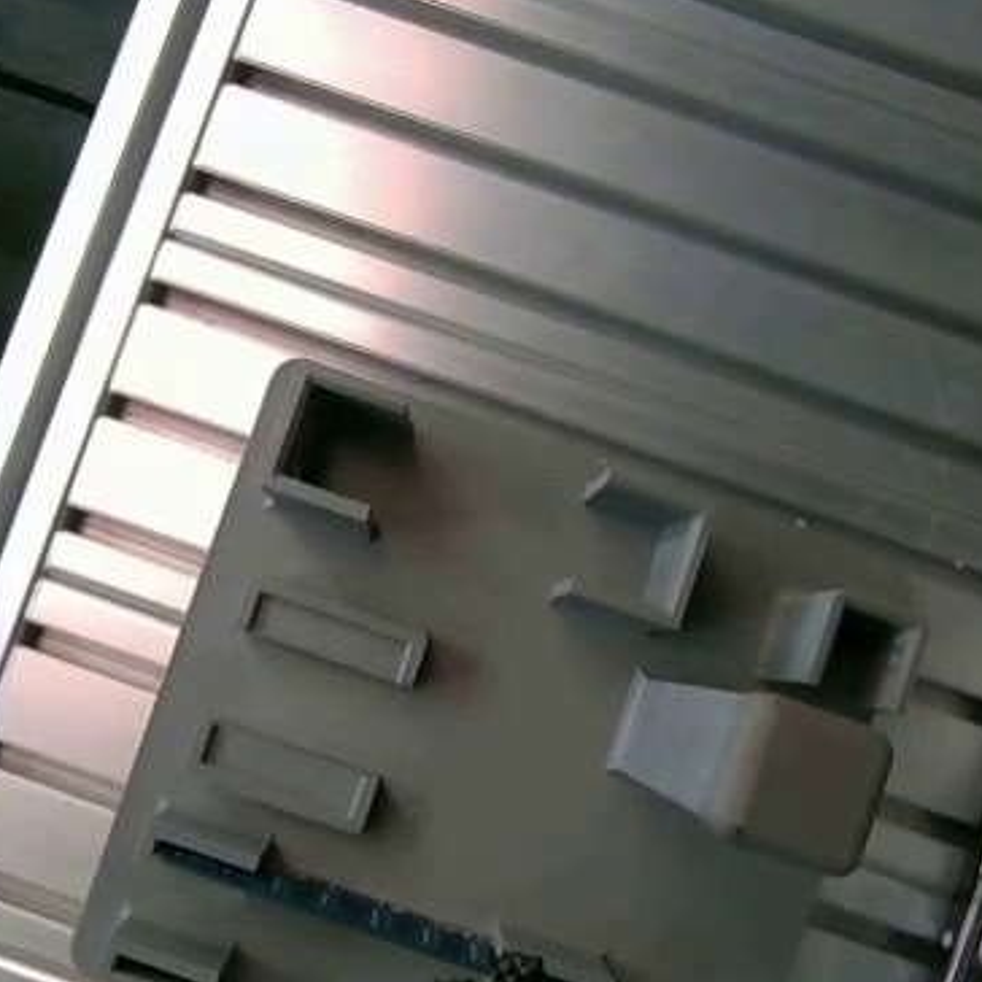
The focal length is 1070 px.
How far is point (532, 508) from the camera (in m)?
0.343
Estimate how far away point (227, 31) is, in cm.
35.6
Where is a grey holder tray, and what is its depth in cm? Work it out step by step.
Position in the image: (373, 802)
Endpoints: (177, 650), (815, 879)
Size in pixels = √((815 - 177)² + (879 - 650)²) = 678 px
True size ≈ 21.5 cm
Depth = focal length × true size / size in pixels = 1070 × 21.5 / 678 = 33.9 cm
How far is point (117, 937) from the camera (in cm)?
31.4
